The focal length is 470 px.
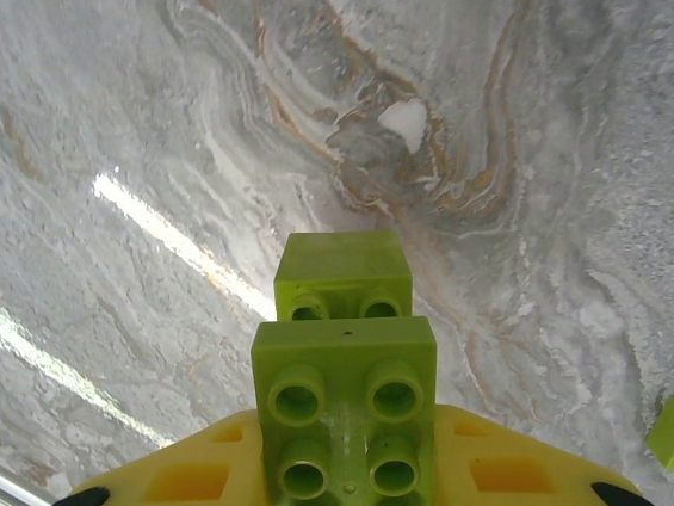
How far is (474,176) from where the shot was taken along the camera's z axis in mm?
201

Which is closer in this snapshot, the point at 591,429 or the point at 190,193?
the point at 190,193

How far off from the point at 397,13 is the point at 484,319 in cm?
14.0

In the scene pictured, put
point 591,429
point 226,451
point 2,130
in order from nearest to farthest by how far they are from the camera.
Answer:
point 226,451, point 2,130, point 591,429

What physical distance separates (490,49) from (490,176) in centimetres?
5.1

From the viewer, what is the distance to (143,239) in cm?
21.7

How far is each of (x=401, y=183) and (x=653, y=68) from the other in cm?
10.9

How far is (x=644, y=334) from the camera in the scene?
22.3 cm

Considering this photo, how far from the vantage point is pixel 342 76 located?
18.9 cm

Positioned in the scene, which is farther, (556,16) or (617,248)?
(617,248)

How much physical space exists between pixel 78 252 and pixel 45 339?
54 mm

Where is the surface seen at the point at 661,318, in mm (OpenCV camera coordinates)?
(156, 31, 219)

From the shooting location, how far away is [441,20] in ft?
0.593

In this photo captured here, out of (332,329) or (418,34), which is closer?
(332,329)

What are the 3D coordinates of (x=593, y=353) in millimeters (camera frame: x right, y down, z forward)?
(127, 50, 227)

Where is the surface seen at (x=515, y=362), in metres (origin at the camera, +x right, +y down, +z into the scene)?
(0.089, 0.055, 0.231)

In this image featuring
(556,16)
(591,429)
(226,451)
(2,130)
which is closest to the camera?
(226,451)

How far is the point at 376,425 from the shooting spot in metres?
0.081

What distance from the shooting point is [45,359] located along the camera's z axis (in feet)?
0.792

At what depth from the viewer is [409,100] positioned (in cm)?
19.1

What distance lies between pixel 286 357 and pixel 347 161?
0.135 m

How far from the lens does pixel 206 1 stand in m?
0.182

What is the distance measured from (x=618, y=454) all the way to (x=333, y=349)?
246 millimetres
